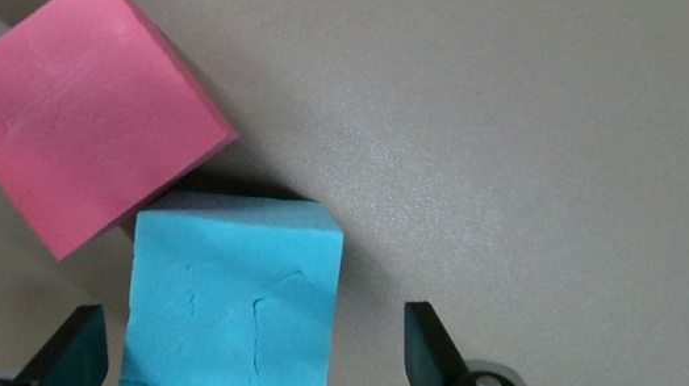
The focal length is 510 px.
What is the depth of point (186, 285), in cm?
14.1
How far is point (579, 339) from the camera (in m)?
0.206
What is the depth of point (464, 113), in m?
0.205
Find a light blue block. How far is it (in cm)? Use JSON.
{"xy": [236, 275], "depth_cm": 14.2}
